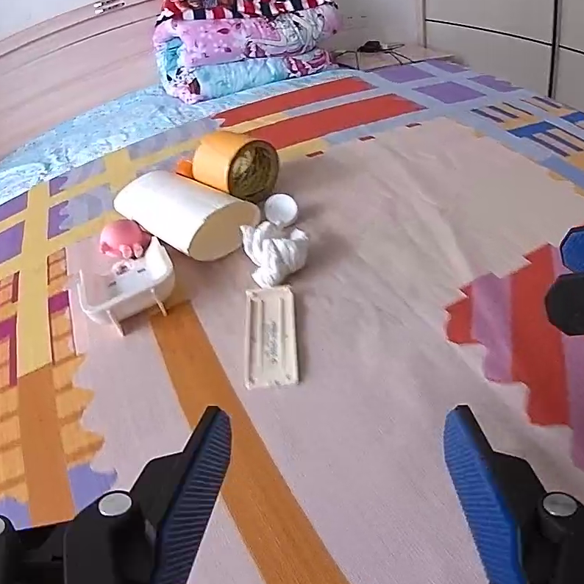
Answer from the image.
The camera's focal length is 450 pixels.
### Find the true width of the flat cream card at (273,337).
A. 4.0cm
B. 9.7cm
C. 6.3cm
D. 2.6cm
D

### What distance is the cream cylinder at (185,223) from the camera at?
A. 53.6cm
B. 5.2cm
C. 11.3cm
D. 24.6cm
D

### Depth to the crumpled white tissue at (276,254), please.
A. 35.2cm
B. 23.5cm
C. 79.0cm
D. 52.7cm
B

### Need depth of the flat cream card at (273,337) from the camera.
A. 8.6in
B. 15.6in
A

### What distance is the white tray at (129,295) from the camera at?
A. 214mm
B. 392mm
A

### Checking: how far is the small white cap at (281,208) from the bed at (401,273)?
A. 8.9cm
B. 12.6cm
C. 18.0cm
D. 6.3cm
A

